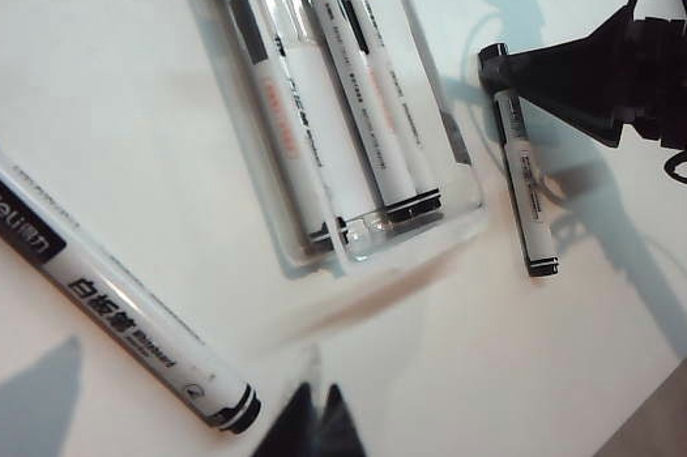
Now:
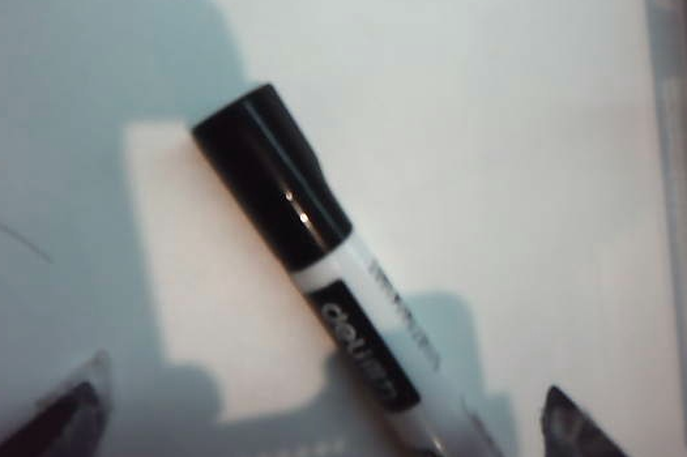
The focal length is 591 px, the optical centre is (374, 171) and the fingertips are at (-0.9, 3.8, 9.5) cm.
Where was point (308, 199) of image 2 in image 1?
out of view
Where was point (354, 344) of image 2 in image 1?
[10, 216]
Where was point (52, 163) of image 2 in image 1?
out of view
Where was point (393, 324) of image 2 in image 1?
[37, 200]
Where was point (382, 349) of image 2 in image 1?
[32, 215]
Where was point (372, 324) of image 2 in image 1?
[22, 200]
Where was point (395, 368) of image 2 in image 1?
[44, 227]
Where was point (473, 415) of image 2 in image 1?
[111, 256]
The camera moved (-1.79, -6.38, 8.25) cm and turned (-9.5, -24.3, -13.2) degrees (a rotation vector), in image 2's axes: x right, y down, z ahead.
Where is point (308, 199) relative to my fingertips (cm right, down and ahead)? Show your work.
In image 1: out of view, so can't triangulate
Depth ≈ 10.4 cm
Right of the camera = (x - centre x) * depth / focal length = (308 - 374) * 10.4 / 591 = -1.2 cm
Down from the camera = (y - centre y) * depth / focal length = (199 - 171) * 10.4 / 591 = 0.5 cm
Offset = (right, down, depth) - fingertips = (-1.2, 0.5, 10.4) - (-0.9, 3.8, 9.5) = (-0.3, -3.3, 0.9) cm
Would the fingertips close on that exact spot? no
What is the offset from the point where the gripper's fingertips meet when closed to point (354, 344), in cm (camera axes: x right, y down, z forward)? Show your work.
In image 1: (10, 216)
Lens distortion: small
Without the rotation = (10, 216) rotated by (9.5, 24.3, 13.2) degrees = (305, 71)
Shift in y = 71 - 344 = -273 px
Pixels from centre = 71 - 171 = -100 px
Depth = (focal length * move down - pixels from centre * move ahead) / shift = (591 * (-6.38) - (-100) * 8.25) / (-273) = (-3770.58 - (-825)) / (-273) = -2945.58 / (-273) = 10.8 cm
Right of the camera = (x - centre x) * depth / focal length = (354 - 374) * 10.8 / 591 = -0.4 cm
Down from the camera = (y - centre y) * depth / focal length = (344 - 171) * 10.8 / 591 = 3.2 cm
Offset = (right, down, depth) - fingertips = (-0.4, 3.2, 10.8) - (-0.9, 3.8, 9.5) = (0.5, -0.6, 1.3) cm
Would the fingertips close on that exact spot? maybe
